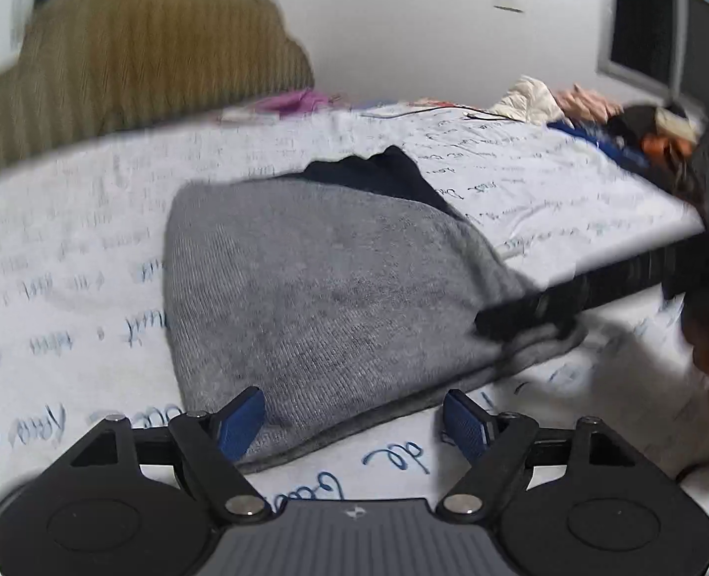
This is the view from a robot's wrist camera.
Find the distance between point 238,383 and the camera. Around 13.3 centimetres.
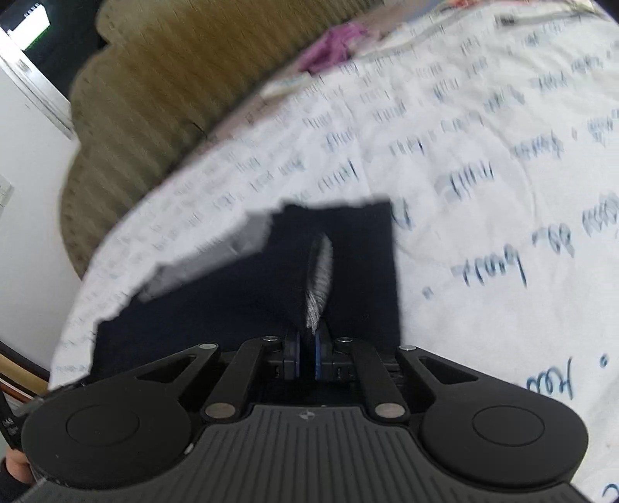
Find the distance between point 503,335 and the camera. Around 9.8 centimetres.
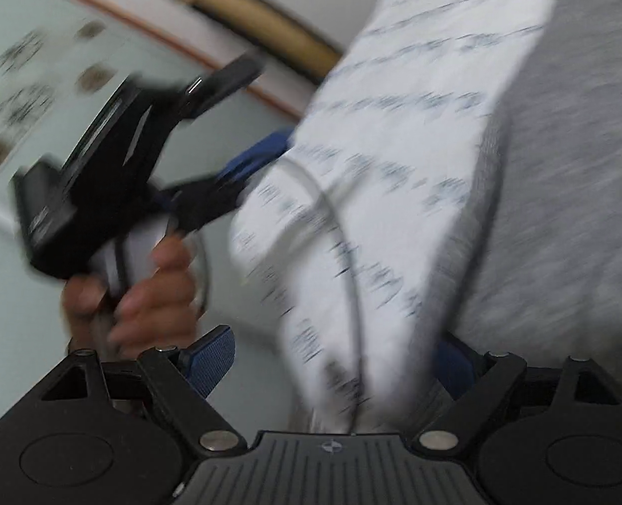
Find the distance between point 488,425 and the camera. Around 6.2 centimetres.
